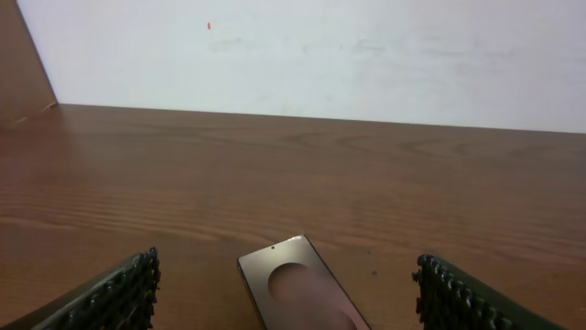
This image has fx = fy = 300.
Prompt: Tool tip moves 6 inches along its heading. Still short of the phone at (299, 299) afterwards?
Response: No.

